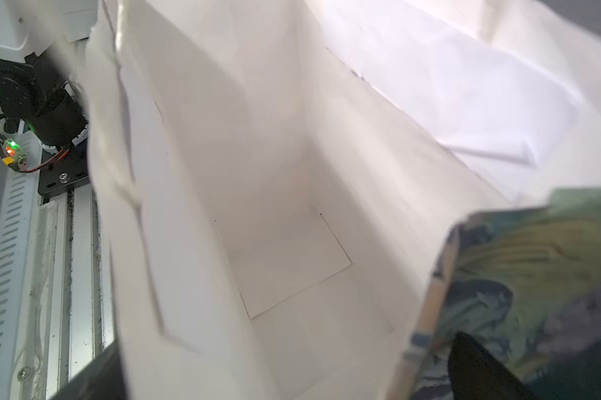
In which lateral direction, left or right, does the bag at <311, 118> sit relative to the gripper?
Options: left | right
right
Would a 10 cm advance of the TCP along its approach vector fall short of the bag at <311, 118>?
Options: No | Yes
Yes
